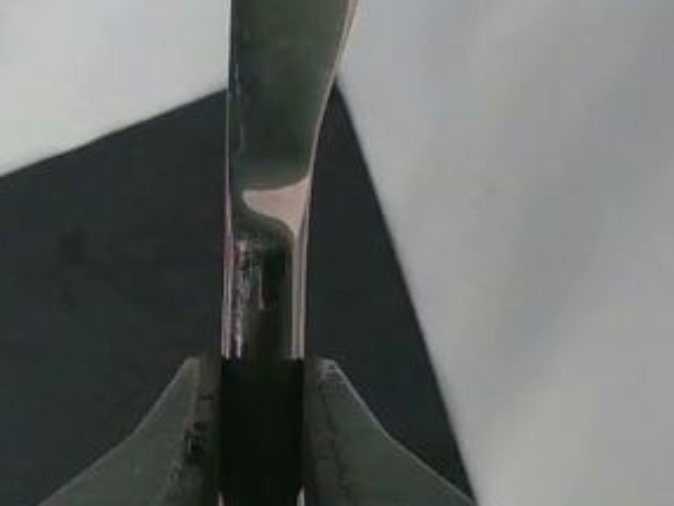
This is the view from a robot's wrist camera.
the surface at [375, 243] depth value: 11.2 inches
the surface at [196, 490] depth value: 3.6 inches
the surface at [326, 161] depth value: 11.2 inches
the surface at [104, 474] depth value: 3.8 inches
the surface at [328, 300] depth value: 11.3 inches
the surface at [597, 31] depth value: 10.7 inches
